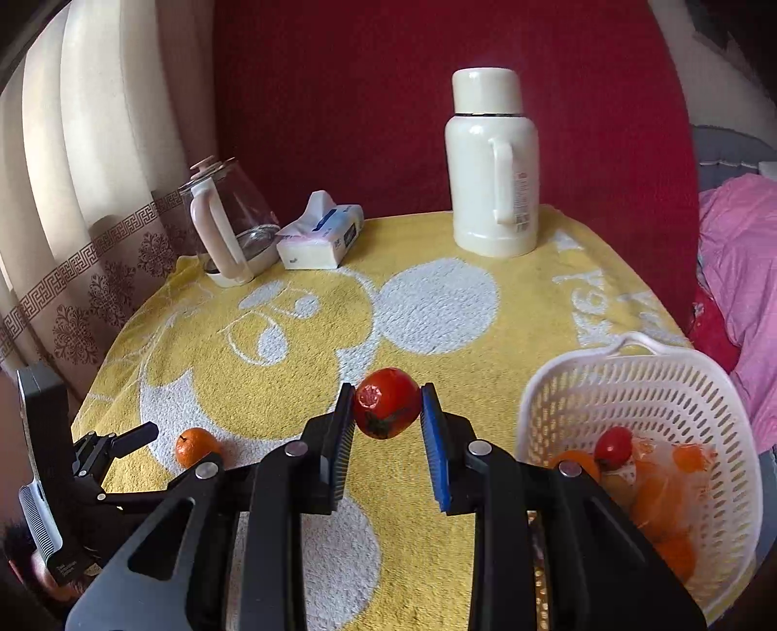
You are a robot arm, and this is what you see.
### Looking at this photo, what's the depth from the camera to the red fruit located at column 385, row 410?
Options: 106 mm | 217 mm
106 mm

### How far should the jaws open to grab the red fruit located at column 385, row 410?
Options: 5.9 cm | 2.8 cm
2.8 cm

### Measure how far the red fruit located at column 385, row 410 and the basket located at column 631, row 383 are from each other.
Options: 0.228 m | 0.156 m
0.156 m

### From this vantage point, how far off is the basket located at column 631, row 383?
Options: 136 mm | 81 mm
136 mm

